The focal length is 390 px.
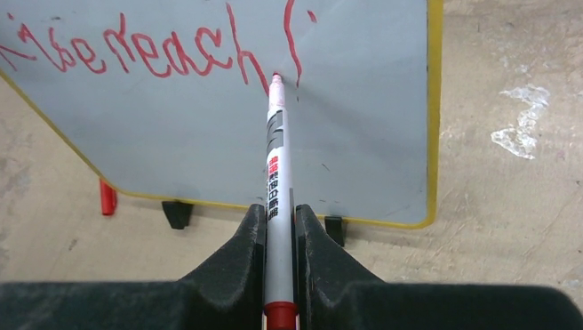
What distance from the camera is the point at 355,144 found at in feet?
0.74

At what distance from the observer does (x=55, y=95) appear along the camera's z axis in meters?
0.27

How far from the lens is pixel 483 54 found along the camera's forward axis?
31.7 centimetres

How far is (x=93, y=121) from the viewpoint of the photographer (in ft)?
0.94

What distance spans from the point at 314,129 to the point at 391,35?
2.97 inches

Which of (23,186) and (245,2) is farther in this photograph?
(23,186)

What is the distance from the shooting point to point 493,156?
0.958 feet

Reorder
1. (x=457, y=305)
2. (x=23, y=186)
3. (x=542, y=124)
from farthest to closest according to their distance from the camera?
1. (x=23, y=186)
2. (x=542, y=124)
3. (x=457, y=305)

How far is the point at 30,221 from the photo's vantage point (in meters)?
0.44

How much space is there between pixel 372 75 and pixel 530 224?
0.18 m

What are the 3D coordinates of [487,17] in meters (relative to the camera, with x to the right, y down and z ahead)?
(0.164, -0.123, 0.324)

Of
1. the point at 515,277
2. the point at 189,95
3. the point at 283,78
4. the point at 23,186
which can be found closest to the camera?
the point at 283,78

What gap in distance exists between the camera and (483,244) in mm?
278

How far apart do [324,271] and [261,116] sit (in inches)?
6.06

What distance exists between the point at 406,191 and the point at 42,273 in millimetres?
395

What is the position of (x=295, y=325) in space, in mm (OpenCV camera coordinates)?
(1, 43, 102)

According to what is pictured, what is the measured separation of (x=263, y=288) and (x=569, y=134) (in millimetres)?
276

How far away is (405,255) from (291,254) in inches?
7.87

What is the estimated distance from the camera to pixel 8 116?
1.663 ft

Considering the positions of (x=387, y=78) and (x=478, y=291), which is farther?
(x=387, y=78)

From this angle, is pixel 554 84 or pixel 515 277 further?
pixel 554 84

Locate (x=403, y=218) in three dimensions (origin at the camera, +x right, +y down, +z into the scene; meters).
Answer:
(0.079, 0.038, 0.273)

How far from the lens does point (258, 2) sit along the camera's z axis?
0.17 meters
